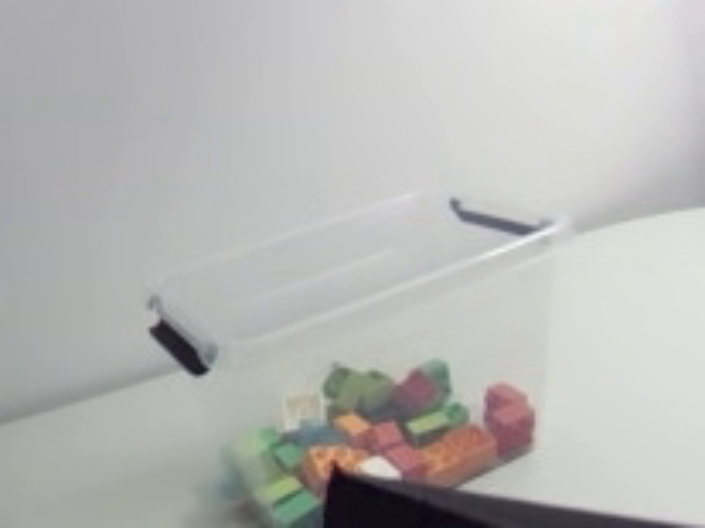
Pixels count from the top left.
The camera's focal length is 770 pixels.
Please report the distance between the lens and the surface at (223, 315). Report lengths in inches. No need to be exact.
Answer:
Maybe 24 inches.
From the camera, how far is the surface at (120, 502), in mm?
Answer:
I'd estimate 597 millimetres.
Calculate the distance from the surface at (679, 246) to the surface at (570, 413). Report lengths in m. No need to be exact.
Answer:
It's about 0.42 metres.
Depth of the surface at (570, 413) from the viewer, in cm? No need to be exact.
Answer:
Somewhere near 64 centimetres.
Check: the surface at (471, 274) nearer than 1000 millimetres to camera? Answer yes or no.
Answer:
yes
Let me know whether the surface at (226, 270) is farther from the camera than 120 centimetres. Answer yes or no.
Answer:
no
